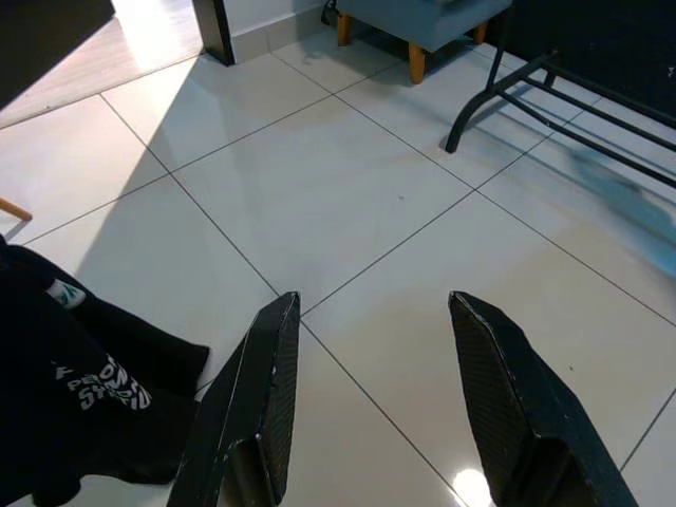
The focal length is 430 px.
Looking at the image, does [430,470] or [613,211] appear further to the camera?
[613,211]

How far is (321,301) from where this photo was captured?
83.3 centimetres

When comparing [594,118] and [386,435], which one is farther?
[594,118]

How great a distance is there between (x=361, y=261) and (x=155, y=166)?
22.69 inches

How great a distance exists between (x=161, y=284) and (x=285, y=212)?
0.304 m

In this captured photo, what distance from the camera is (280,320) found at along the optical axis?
91 mm

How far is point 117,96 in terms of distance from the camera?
1217mm

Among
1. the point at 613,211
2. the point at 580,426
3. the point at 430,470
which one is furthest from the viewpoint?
the point at 613,211

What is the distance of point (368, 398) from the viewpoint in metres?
0.730

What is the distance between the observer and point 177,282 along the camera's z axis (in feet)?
2.824

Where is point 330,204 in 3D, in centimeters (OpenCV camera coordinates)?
(-2.0, -9.8, 97.8)

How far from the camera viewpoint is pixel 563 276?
86.4cm

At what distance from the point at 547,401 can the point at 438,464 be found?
692mm

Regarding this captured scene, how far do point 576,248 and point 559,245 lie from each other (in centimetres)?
3.6

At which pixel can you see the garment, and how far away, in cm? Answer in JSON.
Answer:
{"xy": [74, 401], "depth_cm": 32.7}

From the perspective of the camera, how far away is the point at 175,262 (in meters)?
0.888

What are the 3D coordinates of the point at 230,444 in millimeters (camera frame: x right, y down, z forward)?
(-17, 31, 66)

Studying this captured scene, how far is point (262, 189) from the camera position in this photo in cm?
100.5
